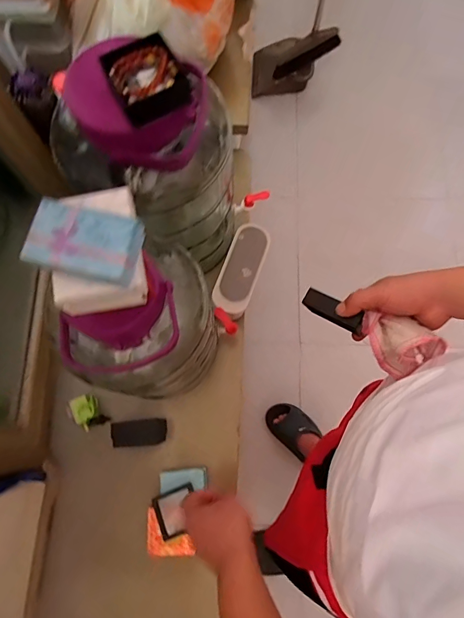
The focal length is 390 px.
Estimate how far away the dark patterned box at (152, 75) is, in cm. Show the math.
Edge pixels: (131, 43), (166, 115)
Physical span: about 9.2 cm
Span in pixels = sqrt((166 - 131)^2 + (115 - 43)^2) = 80 px
Depth = focal length * physical span / span in pixels = 390 * 9.2 / 80 = 44.8 cm
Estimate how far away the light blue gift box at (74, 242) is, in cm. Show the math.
Edge pixels: (29, 227), (139, 255)
Physical span: about 8.8 cm
Span in pixels = sqrt((139 - 29)^2 + (255 - 227)^2) = 114 px
Depth = focal length * physical span / span in pixels = 390 * 8.8 / 114 = 30.1 cm
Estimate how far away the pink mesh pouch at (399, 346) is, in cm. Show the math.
Edge pixels: (366, 311), (406, 376)
Physical span: about 9.3 cm
Span in pixels = sqrt((406 - 366)^2 + (376 - 311)^2) = 76 px
Depth = focal length * physical span / span in pixels = 390 * 9.3 / 76 = 47.7 cm
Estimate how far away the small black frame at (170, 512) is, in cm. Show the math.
Edge pixels: (169, 491), (184, 534)
Physical span: about 7.5 cm
Span in pixels = sqrt((184 - 169)^2 + (534 - 491)^2) = 46 px
Depth = focal length * physical span / span in pixels = 390 * 7.5 / 46 = 63.6 cm
